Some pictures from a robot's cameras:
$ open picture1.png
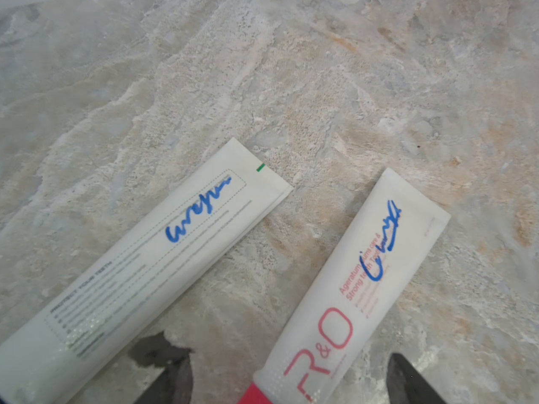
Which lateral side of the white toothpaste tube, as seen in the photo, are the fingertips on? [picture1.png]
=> Left.
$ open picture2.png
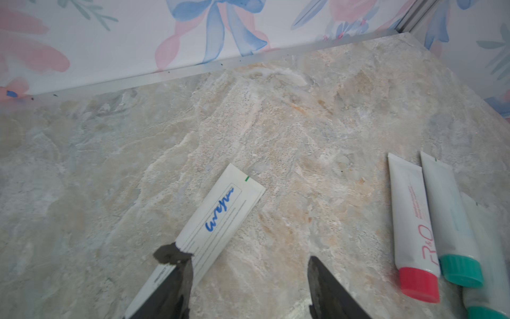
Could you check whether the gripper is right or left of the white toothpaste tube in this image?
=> Left.
